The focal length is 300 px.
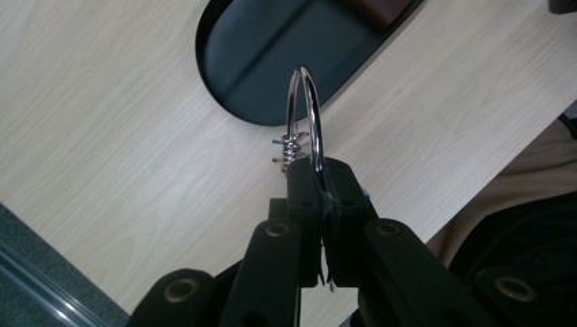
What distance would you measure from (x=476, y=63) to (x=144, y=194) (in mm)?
403

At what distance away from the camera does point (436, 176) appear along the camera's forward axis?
1.115ft

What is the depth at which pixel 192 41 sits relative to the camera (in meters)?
0.320

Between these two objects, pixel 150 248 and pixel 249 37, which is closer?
pixel 249 37

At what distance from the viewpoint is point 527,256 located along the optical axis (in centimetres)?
36.4

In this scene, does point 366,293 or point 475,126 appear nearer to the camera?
point 366,293

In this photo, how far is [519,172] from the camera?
390mm

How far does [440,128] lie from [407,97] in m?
0.052

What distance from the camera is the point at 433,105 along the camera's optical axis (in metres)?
0.332

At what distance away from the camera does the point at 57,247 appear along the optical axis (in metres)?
0.340

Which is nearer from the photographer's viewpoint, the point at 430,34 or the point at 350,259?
the point at 350,259

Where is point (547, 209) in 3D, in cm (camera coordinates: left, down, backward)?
(-32.5, 5.7, -36.8)

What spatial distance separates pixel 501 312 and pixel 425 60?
330 mm

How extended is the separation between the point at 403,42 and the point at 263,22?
0.509ft

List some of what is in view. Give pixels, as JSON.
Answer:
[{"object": "silver key ring", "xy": [304, 116]}]

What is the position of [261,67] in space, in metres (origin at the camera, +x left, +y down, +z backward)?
(0.029, -0.105, -0.323)

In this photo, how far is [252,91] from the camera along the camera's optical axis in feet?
1.069

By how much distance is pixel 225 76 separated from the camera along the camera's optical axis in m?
0.323
